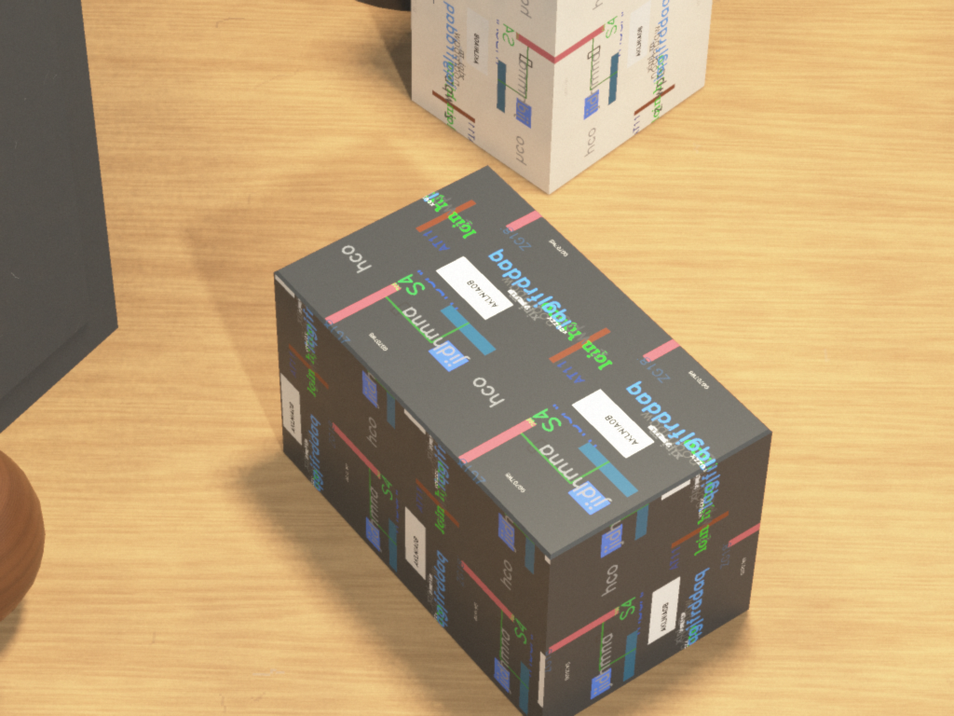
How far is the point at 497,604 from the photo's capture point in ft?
2.388

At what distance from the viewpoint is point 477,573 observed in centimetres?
73.0

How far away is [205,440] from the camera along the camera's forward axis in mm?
810

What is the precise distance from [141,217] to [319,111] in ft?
0.233

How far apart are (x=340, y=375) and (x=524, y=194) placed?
0.498ft

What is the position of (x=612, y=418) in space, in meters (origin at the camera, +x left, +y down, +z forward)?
(-0.034, 0.015, 0.719)

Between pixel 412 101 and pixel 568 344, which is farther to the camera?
pixel 412 101

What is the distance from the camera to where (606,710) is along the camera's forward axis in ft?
2.455

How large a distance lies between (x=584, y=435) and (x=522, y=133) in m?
0.179

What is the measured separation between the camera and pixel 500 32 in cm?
85.1

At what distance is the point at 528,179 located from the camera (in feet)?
2.893

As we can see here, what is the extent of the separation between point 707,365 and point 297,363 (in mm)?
131

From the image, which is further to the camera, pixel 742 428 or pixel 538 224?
pixel 538 224

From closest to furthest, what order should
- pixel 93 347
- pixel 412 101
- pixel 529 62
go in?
pixel 93 347, pixel 529 62, pixel 412 101

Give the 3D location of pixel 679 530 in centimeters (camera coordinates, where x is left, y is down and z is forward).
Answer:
(-5.1, 4.3, 72.0)

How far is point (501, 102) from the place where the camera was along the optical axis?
87.0 cm

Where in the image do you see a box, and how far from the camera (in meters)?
[519,443], 0.713 meters

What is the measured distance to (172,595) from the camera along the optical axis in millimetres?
772
